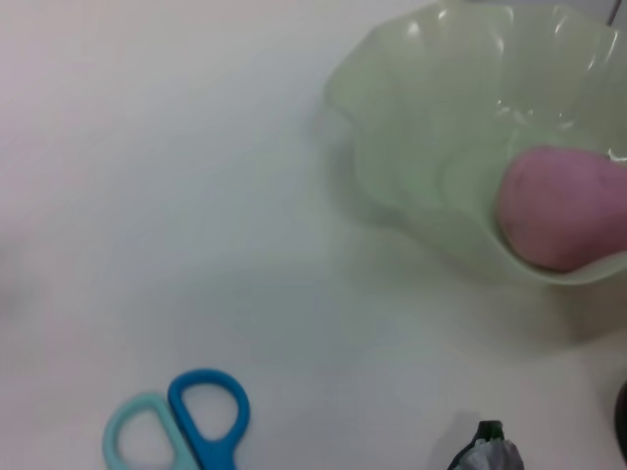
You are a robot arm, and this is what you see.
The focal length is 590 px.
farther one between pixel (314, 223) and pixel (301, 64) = pixel (301, 64)
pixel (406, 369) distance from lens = 24.2 centimetres
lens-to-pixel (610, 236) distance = 25.1 centimetres
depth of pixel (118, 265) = 27.1 centimetres
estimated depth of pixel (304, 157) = 33.4 centimetres
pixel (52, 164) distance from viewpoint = 31.5 centimetres
